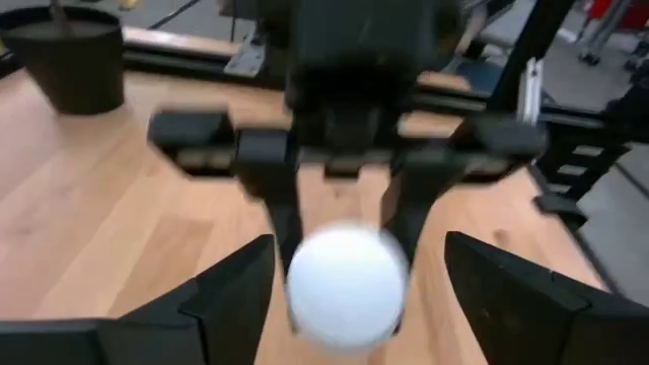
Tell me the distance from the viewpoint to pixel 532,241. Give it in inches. 13 in
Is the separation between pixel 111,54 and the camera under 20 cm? no
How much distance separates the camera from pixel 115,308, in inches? 9 in
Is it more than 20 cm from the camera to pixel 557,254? yes
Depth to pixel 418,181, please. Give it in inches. 6 in
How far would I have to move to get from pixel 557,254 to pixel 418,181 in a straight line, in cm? 27 cm
